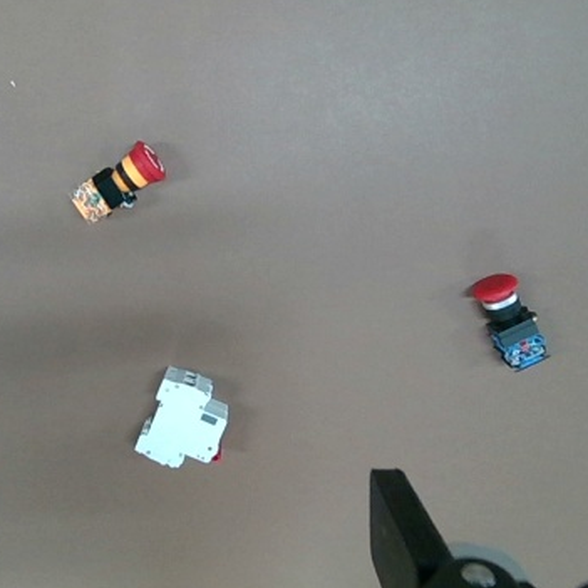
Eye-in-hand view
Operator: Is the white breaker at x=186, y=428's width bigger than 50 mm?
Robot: yes
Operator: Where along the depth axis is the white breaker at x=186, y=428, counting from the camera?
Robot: 56.7 cm
